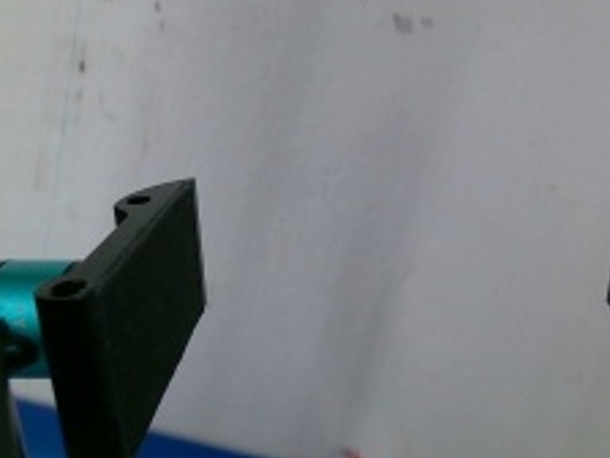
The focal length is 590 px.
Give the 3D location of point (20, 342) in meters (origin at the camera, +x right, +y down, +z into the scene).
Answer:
(-0.036, 0.014, 0.079)

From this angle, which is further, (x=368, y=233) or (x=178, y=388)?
(x=178, y=388)

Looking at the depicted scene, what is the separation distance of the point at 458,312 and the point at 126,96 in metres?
0.167

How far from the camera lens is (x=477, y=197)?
238mm

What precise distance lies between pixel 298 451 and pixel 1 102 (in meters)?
0.199

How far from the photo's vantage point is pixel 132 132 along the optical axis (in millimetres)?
256

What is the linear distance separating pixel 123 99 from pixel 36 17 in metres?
0.051

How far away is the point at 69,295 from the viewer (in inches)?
3.00

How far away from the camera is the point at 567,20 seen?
0.224m

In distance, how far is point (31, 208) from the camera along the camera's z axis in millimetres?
268

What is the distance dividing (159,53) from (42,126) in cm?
6.1

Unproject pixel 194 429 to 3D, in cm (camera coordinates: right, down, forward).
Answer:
(-4.8, 8.8, 26.9)

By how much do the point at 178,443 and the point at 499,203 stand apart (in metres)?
0.173

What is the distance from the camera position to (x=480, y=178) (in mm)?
237

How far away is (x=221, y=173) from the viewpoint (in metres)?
0.253

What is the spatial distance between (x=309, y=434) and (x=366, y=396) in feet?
0.101

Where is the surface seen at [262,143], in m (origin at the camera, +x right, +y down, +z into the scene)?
(-0.017, -0.036, 0.249)

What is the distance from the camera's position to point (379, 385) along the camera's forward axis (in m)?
0.254

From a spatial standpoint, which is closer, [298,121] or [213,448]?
[298,121]

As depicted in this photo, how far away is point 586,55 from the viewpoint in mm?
224
